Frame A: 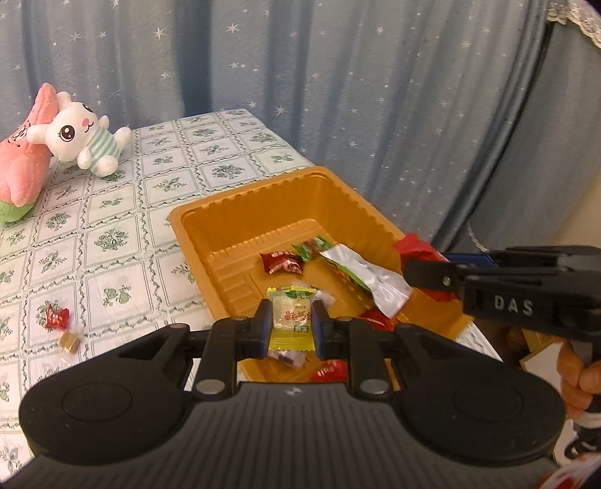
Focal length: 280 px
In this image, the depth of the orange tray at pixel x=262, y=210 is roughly thirty-five centimetres.
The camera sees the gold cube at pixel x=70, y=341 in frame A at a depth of twenty-one centimetres.
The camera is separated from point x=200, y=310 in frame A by twenty-eight centimetres.
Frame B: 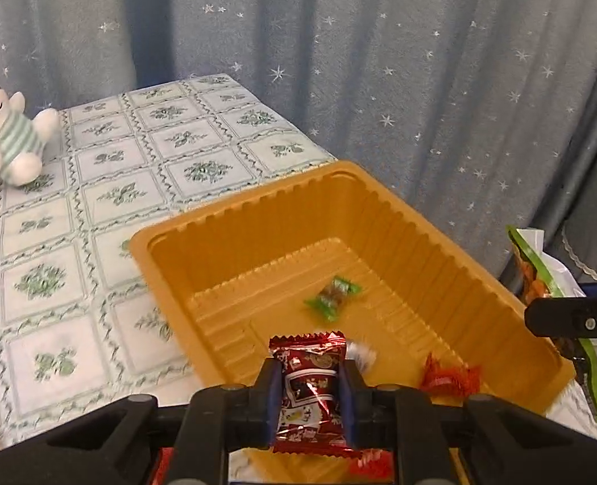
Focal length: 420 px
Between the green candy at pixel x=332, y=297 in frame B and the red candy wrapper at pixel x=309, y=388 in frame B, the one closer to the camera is the red candy wrapper.
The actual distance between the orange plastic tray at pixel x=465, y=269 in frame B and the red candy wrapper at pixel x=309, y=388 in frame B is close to twenty centimetres.
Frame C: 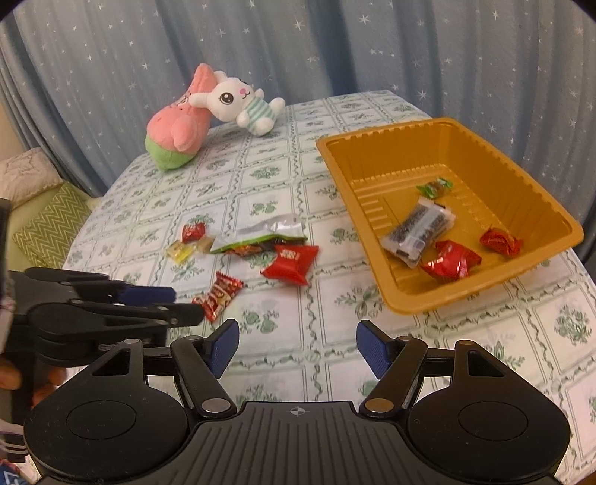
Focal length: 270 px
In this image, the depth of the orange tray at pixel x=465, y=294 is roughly sixteen centimetres.
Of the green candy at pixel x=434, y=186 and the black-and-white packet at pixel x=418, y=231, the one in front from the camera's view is the black-and-white packet.
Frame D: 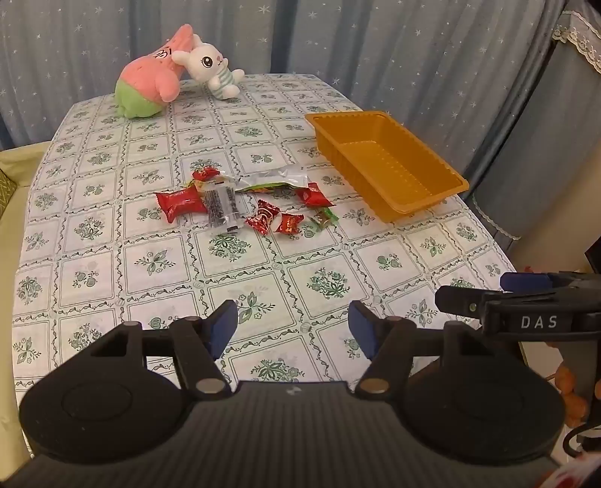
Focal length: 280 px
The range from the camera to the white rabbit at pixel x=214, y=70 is fifty-five centimetres.
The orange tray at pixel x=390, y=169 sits fifty-three centimetres from the camera.
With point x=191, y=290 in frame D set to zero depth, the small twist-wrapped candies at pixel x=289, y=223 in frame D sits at six centimetres.
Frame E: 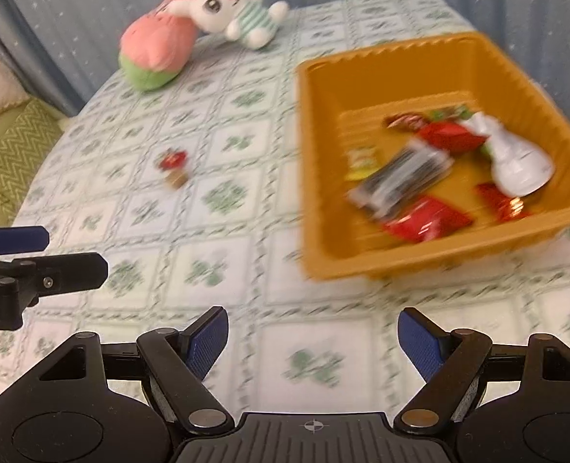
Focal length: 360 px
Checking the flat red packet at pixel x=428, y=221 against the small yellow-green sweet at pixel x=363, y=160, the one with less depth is the flat red packet.
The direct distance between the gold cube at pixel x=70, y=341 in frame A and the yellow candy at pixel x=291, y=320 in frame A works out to twenty-six centimetres.
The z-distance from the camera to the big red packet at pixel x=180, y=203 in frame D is thirty-six centimetres.
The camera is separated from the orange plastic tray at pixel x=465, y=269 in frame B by thirty centimetres.
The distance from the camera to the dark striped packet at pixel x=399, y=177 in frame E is twenty-eight centimetres.
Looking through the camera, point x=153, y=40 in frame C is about sixty-three centimetres away.
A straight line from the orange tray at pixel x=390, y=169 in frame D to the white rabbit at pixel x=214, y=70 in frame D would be forty-six centimetres long.
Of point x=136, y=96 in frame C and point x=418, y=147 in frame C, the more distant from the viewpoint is point x=136, y=96 in frame C.
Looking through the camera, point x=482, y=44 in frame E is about thirty centimetres away.
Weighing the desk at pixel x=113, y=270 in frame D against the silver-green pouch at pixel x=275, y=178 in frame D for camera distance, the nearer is the desk.
